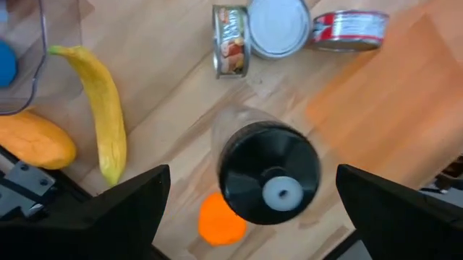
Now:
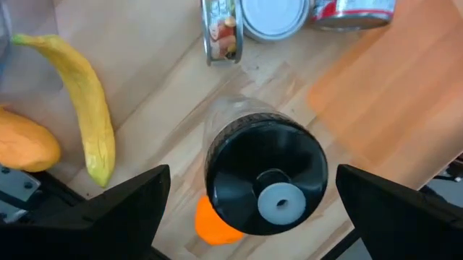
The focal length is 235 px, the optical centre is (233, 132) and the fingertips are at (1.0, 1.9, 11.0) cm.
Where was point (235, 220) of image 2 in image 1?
[242, 210]
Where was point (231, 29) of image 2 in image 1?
[240, 47]
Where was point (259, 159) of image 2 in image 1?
[264, 157]
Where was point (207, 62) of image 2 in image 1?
[217, 75]
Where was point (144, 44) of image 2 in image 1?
[158, 57]
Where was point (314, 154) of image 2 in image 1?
[310, 155]
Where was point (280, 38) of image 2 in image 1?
[282, 56]
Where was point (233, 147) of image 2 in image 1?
[242, 149]
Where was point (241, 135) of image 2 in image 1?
[249, 139]
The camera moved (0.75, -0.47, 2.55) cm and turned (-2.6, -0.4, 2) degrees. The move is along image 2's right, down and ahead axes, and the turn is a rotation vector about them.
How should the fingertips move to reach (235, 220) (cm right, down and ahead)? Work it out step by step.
In image 1: (242, 210)
Lens distortion: small
With the camera's turn undone = (242, 210) rotated by (2.6, 0.4, -2) degrees = (246, 198)
Shift in y = 198 − 220 = -22 px
Pixels from centre = 198 − 132 = 66 px
Depth = (focal length × move down − pixels from centre × move ahead) ÷ shift = (235 × (-0.47) − 66 × 2.55) ÷ (-22) = (-110.45 − 168.3) ÷ (-22) = -278.75 ÷ (-22) = 12.7 cm
Right of the camera = (x − centre x) × depth ÷ focal length = (235 − 233) × 12.7 ÷ 235 = 0.1 cm
Down from the camera = (y − centre y) × depth ÷ focal length = (220 − 132) × 12.7 ÷ 235 = 4.8 cm
From the fingertips = (right, down, depth) − fingertips = (0.1, 4.8, 12.7) − (1.0, 1.9, 11.0) = (-0.9, 2.9, 1.7) cm
Between the fingers? no
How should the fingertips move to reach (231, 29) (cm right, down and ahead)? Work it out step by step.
In image 1: (240, 47)
Lens distortion: small
With the camera's turn undone = (240, 47) rotated by (2.6, 0.4, -2) degrees = (239, 34)
Shift in x = 239 − 231 = 8 px, too small to triangulate
Depth ≈ 21.9 cm
Right of the camera = (x − centre x) × depth ÷ focal length = (231 − 233) × 21.9 ÷ 235 = -0.2 cm
Down from the camera = (y − centre y) × depth ÷ focal length = (29 − 132) × 21.9 ÷ 235 = -9.6 cm
From the fingertips = (right, down, depth) − fingertips = (-0.2, -9.6, 21.9) − (1.0, 1.9, 11.0) = (-1.2, -11.5, 10.9) cm
Between the fingers? no
